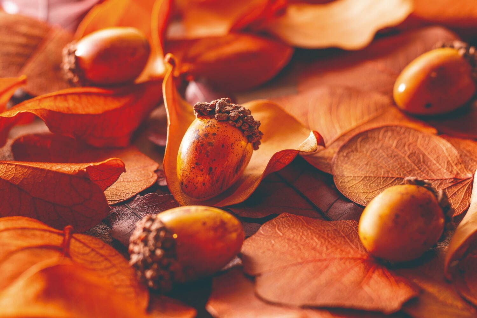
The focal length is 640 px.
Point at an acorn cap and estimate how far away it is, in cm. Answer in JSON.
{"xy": [154, 254], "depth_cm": 13.6}
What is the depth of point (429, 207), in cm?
14.2
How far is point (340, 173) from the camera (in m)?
0.171
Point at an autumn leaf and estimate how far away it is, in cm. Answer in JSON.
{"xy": [319, 267], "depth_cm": 14.2}
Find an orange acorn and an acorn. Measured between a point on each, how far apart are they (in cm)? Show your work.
Orange acorn: at (216, 148), depth ≈ 15.8 cm
Acorn: at (184, 244), depth ≈ 13.7 cm
Difference in the image plane ≈ 2.2 cm
Depth difference = 15.8 − 13.7 = 2.1 cm
Total distance = √(difference in the image plane² + depth difference²) = √(2.2² + 2.1²) = 3.0 cm
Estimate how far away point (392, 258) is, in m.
0.144
